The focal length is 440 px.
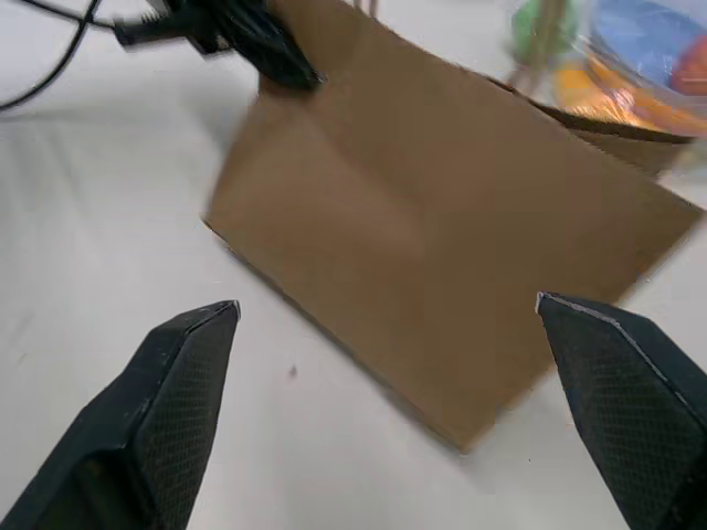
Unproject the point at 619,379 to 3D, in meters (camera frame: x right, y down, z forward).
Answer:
(0.045, 0.019, 0.072)

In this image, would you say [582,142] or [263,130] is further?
[263,130]

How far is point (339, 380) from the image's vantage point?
243 millimetres

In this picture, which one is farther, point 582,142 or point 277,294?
point 277,294

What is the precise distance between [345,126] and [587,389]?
0.181 metres

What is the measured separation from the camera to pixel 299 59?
232 millimetres

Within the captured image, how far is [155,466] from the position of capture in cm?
6.1

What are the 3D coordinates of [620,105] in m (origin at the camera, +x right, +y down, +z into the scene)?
(0.254, -0.148, 0.400)

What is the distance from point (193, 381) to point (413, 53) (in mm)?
181

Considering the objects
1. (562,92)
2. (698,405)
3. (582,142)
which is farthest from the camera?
(562,92)

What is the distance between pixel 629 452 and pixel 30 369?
0.869 ft

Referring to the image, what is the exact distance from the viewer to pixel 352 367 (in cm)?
24.8

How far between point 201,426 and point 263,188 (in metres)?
0.192

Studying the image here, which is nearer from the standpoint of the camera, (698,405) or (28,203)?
(698,405)

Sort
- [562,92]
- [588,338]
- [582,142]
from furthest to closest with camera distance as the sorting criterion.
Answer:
[562,92]
[582,142]
[588,338]

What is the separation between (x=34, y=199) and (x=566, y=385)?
0.334 m

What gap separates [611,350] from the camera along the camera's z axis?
0.074 meters

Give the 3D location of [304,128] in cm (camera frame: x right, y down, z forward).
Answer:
(-2.4, -7.6, 24.3)

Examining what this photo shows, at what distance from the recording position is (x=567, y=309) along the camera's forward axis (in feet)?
0.295

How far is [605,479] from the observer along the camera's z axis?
0.076m

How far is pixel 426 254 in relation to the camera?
7.92 inches

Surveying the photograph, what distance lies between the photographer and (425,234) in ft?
0.660
